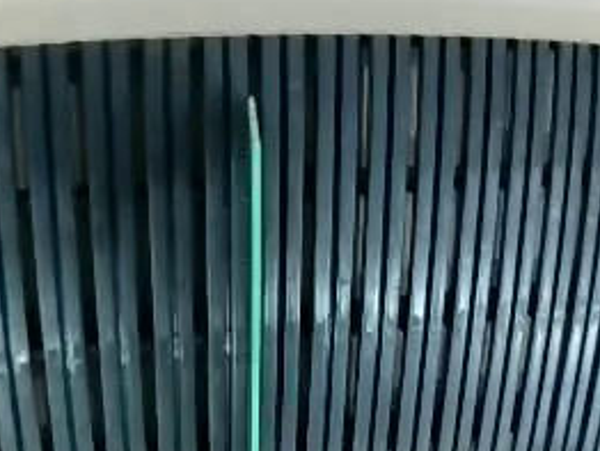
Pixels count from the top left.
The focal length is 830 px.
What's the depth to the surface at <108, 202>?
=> 0.216 metres.
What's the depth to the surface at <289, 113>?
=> 0.222 metres.
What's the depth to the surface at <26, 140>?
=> 0.204 metres.
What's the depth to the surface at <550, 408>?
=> 0.284 metres.
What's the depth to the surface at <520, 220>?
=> 0.258 metres.
